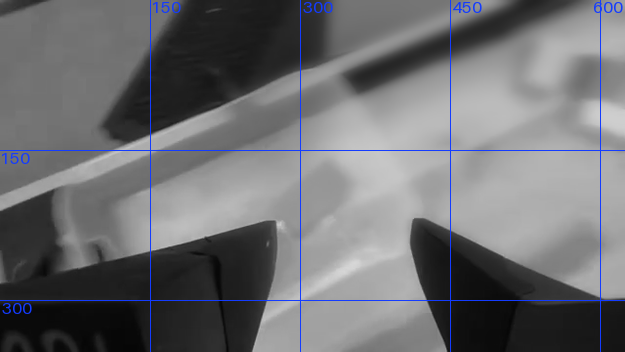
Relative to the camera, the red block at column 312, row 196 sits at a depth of 24.3 cm.
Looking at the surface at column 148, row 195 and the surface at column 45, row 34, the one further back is the surface at column 45, row 34.
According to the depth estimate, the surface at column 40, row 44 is 132.1 cm from the camera.
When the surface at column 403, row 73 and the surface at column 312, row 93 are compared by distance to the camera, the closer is the surface at column 312, row 93.
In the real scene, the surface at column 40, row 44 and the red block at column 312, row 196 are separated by 168.5 cm, point to point.
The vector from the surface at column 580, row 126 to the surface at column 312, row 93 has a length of 26.0 cm.
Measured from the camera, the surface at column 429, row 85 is 31.1 cm away.
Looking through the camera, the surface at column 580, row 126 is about 29.6 cm away.
